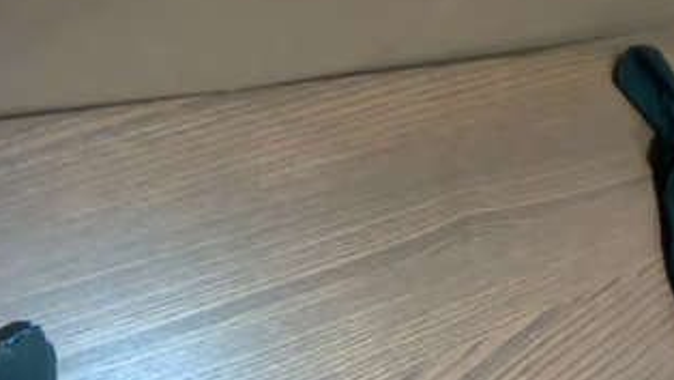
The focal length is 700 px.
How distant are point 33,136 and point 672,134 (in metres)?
0.678

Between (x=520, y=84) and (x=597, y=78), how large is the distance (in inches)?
5.33

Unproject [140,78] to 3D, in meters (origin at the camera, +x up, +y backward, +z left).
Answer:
(0.078, -0.488, 0.135)

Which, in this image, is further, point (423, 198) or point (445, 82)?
point (445, 82)

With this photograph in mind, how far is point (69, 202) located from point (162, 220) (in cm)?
6.2

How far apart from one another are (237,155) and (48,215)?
0.144 meters

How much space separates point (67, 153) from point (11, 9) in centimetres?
15.6

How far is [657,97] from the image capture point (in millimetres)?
823

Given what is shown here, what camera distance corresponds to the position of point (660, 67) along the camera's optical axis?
32.42 inches

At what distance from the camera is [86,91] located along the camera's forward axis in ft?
1.593

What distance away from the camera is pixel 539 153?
709 mm

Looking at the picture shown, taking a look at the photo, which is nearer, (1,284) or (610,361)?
(1,284)

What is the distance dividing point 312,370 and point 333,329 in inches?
1.36

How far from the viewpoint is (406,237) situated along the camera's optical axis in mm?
595

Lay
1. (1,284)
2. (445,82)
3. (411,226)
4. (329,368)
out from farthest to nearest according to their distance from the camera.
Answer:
1. (445,82)
2. (411,226)
3. (329,368)
4. (1,284)

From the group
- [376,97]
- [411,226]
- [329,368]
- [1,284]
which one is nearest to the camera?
[1,284]

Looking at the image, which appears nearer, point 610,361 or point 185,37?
point 185,37

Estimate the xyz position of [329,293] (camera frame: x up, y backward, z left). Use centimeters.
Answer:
(-7.7, -54.2, 0.5)

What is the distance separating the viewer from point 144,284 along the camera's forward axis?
1.592 feet

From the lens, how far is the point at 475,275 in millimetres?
608

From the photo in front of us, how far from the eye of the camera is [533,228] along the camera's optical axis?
66.1 centimetres

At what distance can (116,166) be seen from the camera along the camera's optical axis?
1.670 feet

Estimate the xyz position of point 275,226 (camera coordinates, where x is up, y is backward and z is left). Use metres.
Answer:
(-0.027, -0.545, 0.046)
